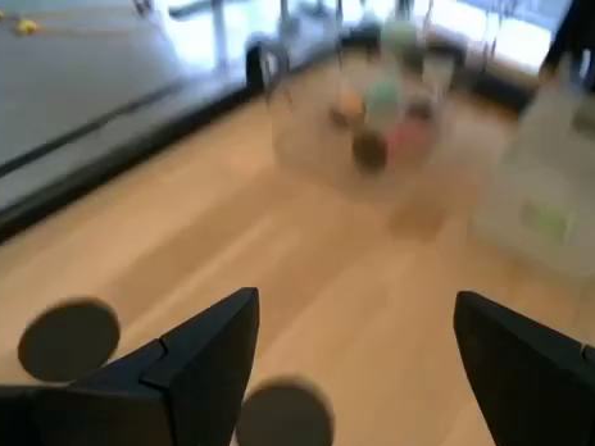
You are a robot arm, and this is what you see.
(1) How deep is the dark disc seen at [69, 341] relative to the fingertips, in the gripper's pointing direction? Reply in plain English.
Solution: To be level with the dark disc seen at [69, 341], the gripper must still advance 8.0 centimeters.
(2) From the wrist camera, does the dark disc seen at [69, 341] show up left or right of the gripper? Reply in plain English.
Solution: Relative to the gripper, the dark disc seen at [69, 341] is on the left.
